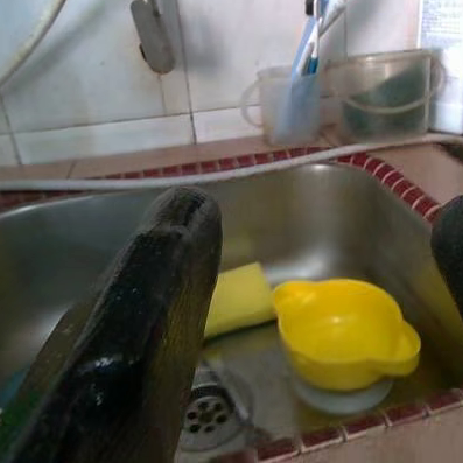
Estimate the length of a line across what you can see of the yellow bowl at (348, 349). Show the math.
Real size ≈ 10.3 cm
Edges: (343, 279), (351, 391)
Apparent size = √((351 - 343)² + (391 - 279)²) = 112 px
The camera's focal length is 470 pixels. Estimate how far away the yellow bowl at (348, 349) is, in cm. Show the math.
Depth = focal length · real size / apparent size = 470 · 10.3 / 112 = 43.2 cm
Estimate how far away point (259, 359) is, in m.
0.45
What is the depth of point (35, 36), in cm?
43.8
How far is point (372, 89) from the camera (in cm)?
47.0
